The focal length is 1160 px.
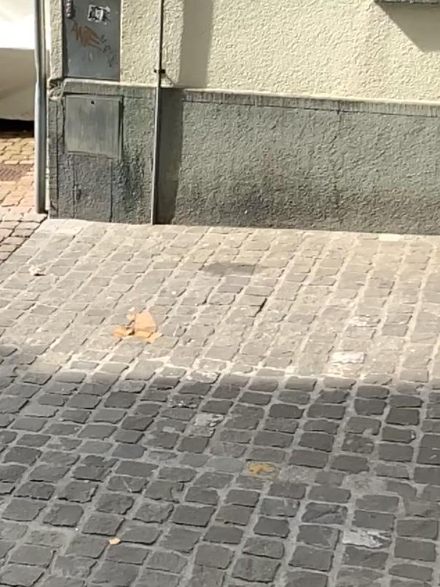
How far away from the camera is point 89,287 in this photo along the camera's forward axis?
16.3 ft

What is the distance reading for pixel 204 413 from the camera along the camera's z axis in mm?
3809

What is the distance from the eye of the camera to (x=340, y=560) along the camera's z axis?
9.69 feet

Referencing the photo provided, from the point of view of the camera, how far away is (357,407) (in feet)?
12.7

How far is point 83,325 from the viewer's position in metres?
4.53

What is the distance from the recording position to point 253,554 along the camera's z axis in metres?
2.97
